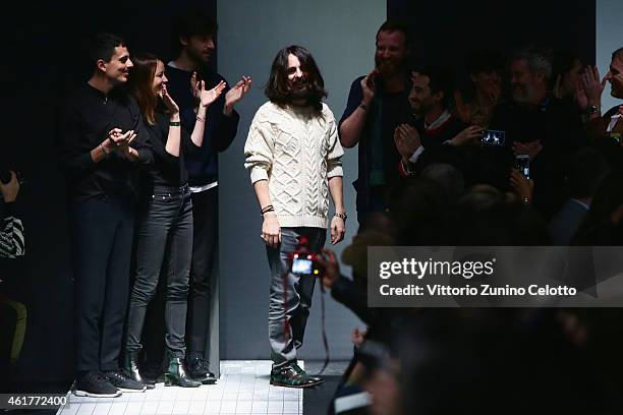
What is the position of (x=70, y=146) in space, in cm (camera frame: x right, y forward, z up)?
(-93, 894, 23)

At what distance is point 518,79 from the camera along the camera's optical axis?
870cm

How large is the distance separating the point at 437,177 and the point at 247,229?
129 inches

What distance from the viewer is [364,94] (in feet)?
30.0

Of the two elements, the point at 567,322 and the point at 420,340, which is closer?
the point at 420,340

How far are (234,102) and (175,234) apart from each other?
1.92 feet

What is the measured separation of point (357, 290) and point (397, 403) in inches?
128

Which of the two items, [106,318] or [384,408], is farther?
[106,318]

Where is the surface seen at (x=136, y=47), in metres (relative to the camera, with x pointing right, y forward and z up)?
(-0.70, 9.31, 0.65)

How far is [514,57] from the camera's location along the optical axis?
29.3 ft

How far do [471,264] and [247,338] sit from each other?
4.77 metres

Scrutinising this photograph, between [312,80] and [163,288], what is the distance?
1179mm

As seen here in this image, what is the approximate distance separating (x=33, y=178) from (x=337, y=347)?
159 cm

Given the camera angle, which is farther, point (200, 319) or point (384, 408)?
point (200, 319)

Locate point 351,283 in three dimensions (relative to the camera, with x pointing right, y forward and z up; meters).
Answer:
(0.10, 6.03, -0.20)

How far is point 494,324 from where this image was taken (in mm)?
2797

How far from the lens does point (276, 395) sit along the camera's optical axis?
910cm

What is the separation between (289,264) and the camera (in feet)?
29.3

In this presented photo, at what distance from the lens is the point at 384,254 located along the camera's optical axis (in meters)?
6.28

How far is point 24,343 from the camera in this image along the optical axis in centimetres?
957

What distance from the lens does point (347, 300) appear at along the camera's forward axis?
5.95 metres

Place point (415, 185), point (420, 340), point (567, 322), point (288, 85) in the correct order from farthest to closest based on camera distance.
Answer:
point (288, 85)
point (415, 185)
point (567, 322)
point (420, 340)

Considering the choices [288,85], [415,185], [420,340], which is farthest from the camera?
[288,85]
